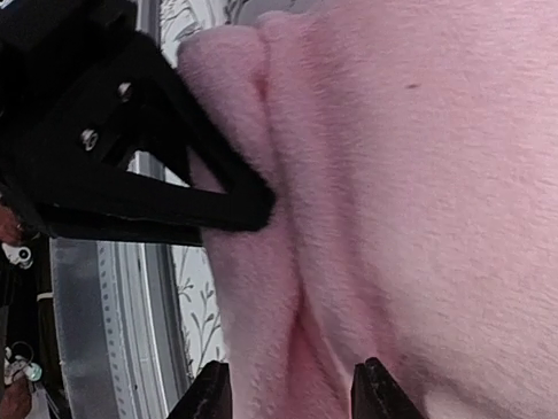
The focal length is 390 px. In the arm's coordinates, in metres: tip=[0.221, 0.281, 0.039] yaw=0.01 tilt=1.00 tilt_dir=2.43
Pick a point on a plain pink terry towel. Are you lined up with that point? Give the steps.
Plain pink terry towel: at (443, 124)
Spot straight below the gripper: (348, 357)
Gap right in the image ≈ 0.031 m
Gap up in the image ≈ 0.065 m
Image right, in the arm's axes = (cos(yaw), sin(yaw)) = (cos(0.01), sin(0.01)) = (1.000, 0.010)
Image up, in the arm's axes = (-sin(yaw), cos(yaw)) = (-0.010, 1.000)
Move = gap right × image right + gap up × image up = 0.031 × (1.000, 0.010) + 0.065 × (-0.010, 1.000) = (0.030, 0.065) m
New position = tip + move = (0.221, 0.281) + (0.030, 0.065) = (0.251, 0.346) m
Distance to move = √(0.030² + 0.065²) = 0.072 m
Lined up (within 0.02 m)? 0.072 ≥ 0.02, so no
